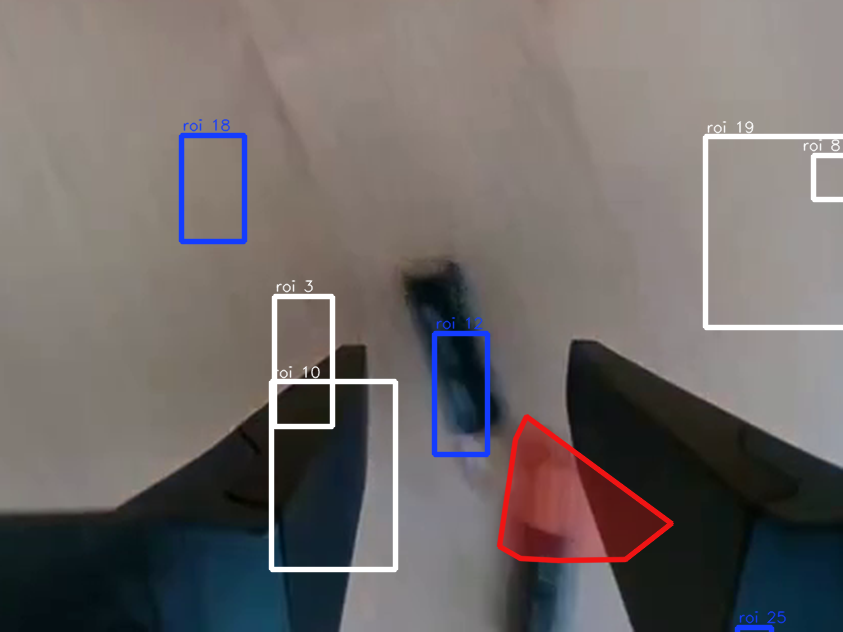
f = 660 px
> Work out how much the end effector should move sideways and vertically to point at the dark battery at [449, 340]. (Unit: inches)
left 0.1, then up 0.1
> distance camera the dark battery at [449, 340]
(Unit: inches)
4.7
